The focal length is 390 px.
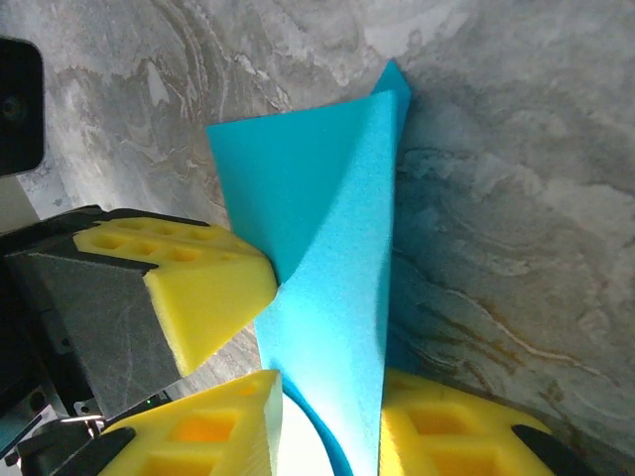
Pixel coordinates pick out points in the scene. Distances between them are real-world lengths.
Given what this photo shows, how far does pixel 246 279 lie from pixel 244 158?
0.038 meters

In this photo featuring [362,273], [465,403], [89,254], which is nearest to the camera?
[465,403]

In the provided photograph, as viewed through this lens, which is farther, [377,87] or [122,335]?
[122,335]

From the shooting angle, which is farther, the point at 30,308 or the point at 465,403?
the point at 30,308

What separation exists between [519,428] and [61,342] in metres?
0.129

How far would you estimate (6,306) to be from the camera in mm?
115

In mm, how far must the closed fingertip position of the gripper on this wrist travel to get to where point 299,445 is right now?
76

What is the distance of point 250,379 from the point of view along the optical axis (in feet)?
0.273

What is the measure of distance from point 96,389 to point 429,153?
12.1cm

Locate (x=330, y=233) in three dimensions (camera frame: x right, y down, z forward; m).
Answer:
(0.003, -0.001, 0.096)

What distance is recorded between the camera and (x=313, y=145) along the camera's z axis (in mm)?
92

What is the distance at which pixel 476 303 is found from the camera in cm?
7.3

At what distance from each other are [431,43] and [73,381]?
0.148 m

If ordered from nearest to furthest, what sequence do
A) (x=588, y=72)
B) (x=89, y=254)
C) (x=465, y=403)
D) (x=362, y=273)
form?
1. (x=588, y=72)
2. (x=465, y=403)
3. (x=362, y=273)
4. (x=89, y=254)

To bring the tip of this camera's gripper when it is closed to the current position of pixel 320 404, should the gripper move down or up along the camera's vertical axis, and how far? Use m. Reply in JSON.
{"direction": "down", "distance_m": 0.019}

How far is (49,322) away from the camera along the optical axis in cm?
11.9

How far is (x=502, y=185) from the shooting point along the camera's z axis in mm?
62

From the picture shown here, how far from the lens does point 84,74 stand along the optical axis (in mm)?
256

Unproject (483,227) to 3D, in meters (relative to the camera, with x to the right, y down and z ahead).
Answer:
(0.029, -0.002, 0.067)

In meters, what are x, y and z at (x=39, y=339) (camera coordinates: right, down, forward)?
(-0.090, 0.032, 0.123)

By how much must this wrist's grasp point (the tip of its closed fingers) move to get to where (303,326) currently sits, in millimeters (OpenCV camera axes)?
(-6, -8, 28)

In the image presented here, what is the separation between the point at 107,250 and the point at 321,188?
7.1cm

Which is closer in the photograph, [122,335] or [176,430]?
[176,430]

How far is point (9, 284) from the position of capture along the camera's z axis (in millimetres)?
115

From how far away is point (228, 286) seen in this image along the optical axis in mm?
117

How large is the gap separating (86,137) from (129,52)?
18.1 cm

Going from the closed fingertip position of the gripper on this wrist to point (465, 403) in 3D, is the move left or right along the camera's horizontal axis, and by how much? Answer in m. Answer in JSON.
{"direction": "right", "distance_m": 0.026}
